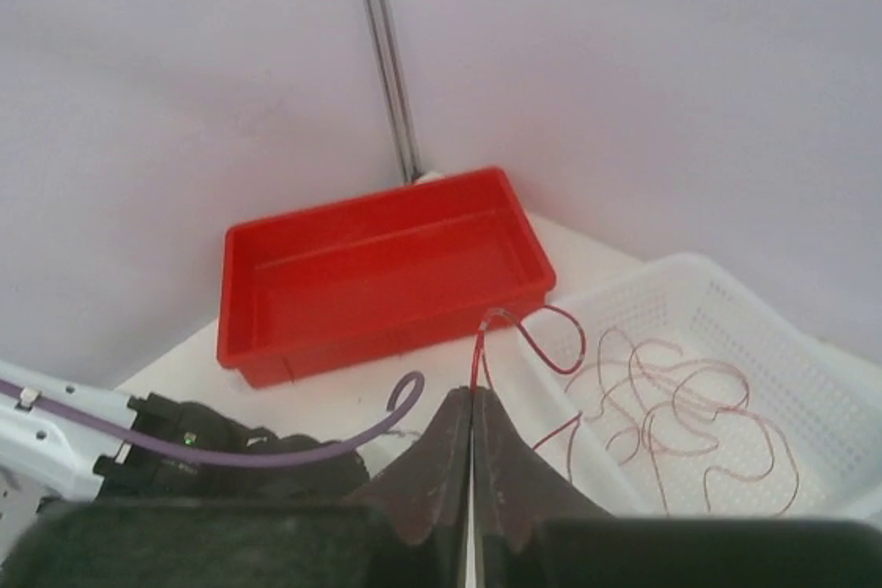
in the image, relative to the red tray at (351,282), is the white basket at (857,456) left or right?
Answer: Right
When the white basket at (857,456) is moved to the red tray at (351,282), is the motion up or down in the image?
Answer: Up
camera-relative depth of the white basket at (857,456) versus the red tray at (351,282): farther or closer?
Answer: Closer
